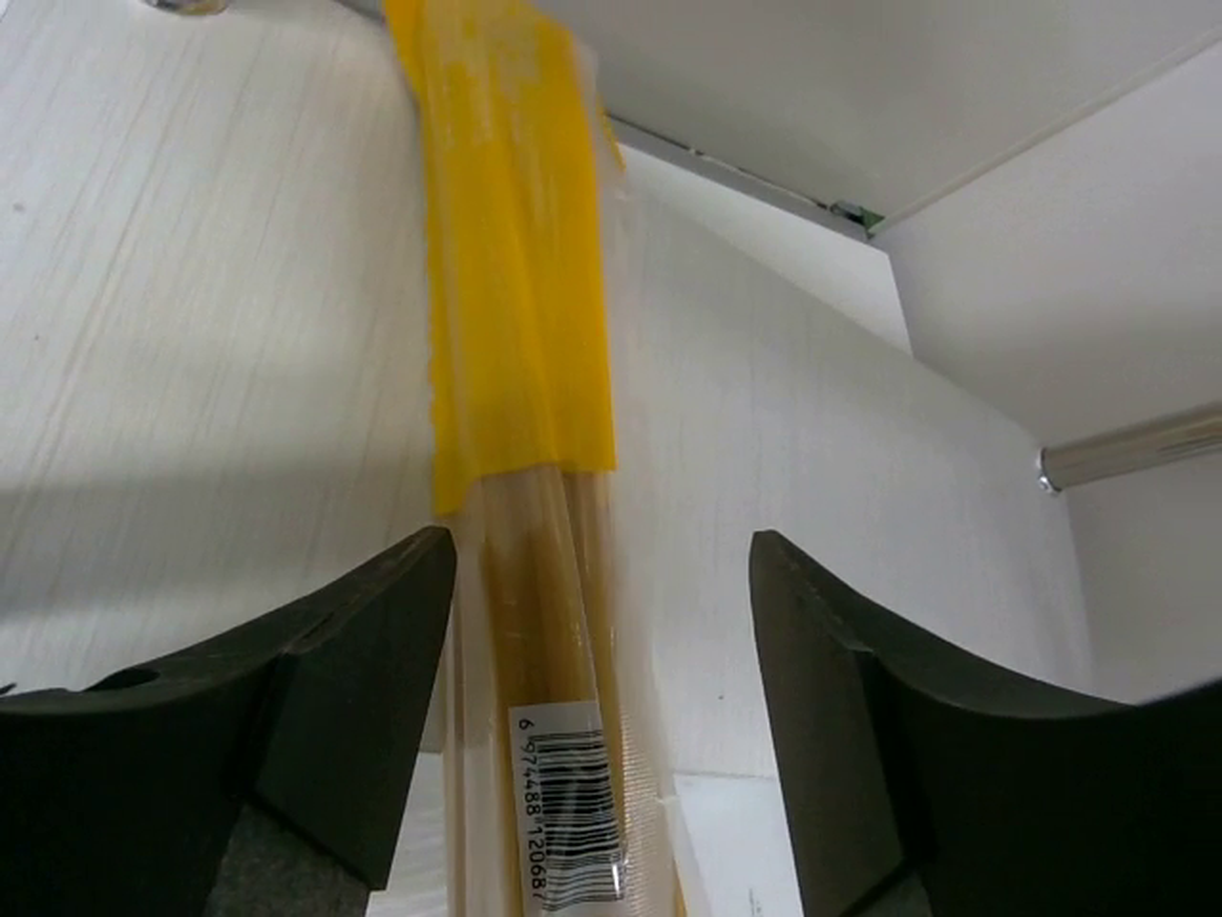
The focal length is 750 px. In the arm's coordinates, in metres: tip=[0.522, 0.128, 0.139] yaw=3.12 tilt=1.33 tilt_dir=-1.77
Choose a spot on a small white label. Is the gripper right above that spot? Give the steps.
Small white label: at (569, 851)
Spot straight below the gripper: (585, 554)
Error right in the image ~ 0.000 m
Error up in the image ~ -0.054 m
Image right, in the arm's axes = (cos(yaw), sin(yaw)) = (cos(3.12), sin(3.12)) = (-1.000, 0.022)
Image up, in the arm's axes = (-sin(yaw), cos(yaw)) = (-0.022, -1.000)
Move = error right * image right + error up * image up = 0.000 * (-1.000, 0.022) + (-0.054) * (-0.022, -1.000) = (0.001, 0.054) m
New position = tip + move = (0.522, 0.128) + (0.001, 0.054) = (0.523, 0.182) m
Length of the move = sqrt(0.001**2 + 0.054**2) = 0.054 m
Lined up (within 0.02 m)? 0.054 >= 0.02, so no
